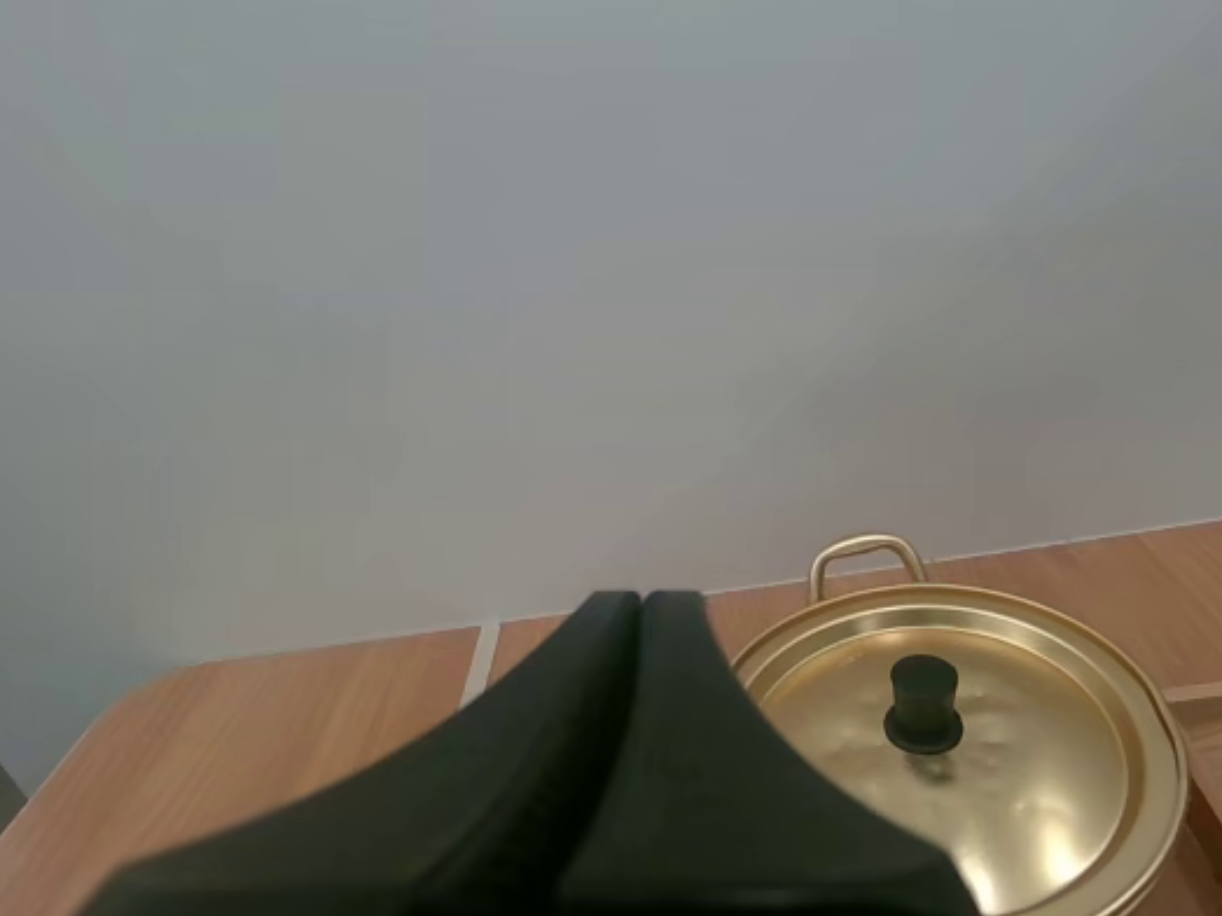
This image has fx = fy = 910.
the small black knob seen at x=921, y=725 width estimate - 0.8 inches
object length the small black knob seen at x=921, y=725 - 1.3 inches
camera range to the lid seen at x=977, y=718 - 12.6 inches
